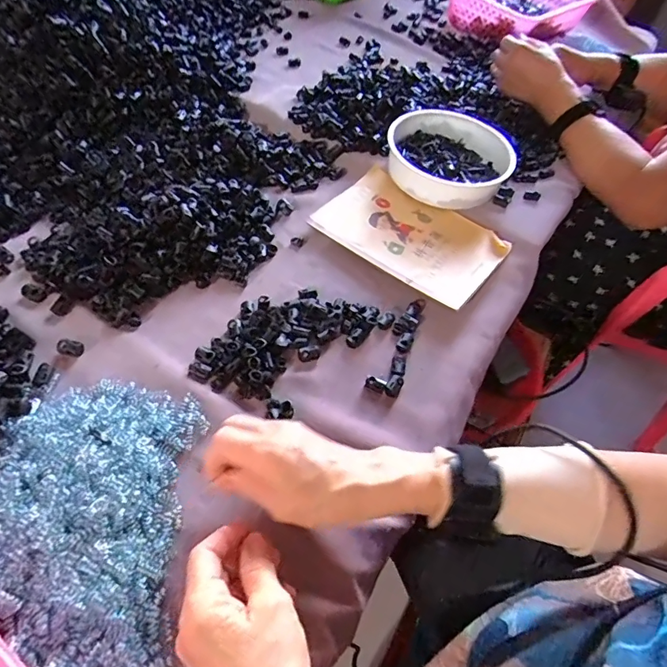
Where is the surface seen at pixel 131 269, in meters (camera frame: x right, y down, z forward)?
(-0.197, -0.063, 0.448)

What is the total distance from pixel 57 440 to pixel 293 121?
1.638 feet

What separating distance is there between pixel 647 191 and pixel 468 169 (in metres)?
0.275

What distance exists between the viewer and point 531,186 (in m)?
0.615

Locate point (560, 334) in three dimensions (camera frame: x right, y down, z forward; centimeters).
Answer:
(40.6, 0.1, 80.1)

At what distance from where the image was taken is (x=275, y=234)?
21.03 inches

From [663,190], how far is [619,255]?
0.129 meters

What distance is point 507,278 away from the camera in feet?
1.723

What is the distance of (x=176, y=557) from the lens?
33.5 centimetres

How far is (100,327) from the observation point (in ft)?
1.433

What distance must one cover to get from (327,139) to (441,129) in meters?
0.166

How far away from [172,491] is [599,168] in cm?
67.0

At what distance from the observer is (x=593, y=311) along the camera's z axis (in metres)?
0.765

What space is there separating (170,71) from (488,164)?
448 millimetres

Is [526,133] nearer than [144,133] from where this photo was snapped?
No

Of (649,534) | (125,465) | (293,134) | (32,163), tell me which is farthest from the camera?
(293,134)

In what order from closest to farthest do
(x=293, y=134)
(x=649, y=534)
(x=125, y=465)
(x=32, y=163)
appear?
(x=649, y=534)
(x=125, y=465)
(x=32, y=163)
(x=293, y=134)

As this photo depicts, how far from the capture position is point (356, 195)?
0.571m

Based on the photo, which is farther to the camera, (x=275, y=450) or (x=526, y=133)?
(x=526, y=133)

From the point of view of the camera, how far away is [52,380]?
40.1 centimetres

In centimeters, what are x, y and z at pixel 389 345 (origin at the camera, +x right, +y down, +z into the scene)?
(5.7, 1.2, 46.3)

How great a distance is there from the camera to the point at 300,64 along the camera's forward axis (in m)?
0.736

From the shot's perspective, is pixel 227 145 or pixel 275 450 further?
pixel 227 145
